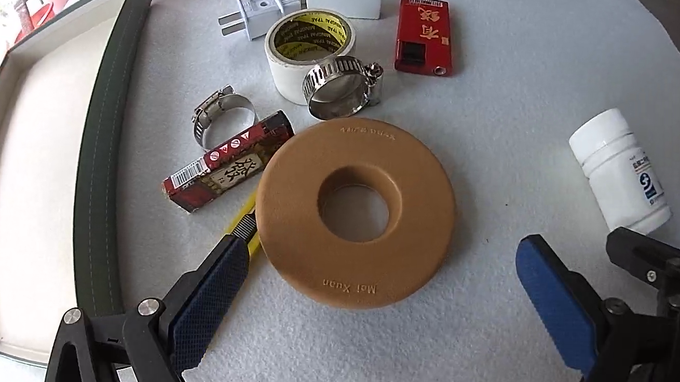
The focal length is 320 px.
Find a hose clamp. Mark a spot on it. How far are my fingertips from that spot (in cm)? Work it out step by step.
Where the fingertips would meet: pixel (381, 230), depth ≈ 13.1 cm
Hose clamp: pixel (341, 86), depth ≈ 15.0 cm
Forward = object depth − fingertip depth = 15.0 − 13.1 = 1.9 cm
Right of the fingertips ≈ -1.9 cm
Down from the fingertips ≈ -6.4 cm
Distance = √(forward² + right² + down²) = √(1.9² + (-1.9)² + (-6.4)²) = 6.9 cm
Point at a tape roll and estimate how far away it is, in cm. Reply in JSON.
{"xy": [307, 42], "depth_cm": 18.5}
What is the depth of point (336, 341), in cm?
11.8
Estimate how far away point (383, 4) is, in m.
0.220
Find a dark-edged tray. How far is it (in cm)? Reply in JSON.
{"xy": [110, 125], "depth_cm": 14.3}
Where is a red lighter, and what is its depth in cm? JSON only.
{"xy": [424, 35], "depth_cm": 19.2}
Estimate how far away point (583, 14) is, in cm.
25.2
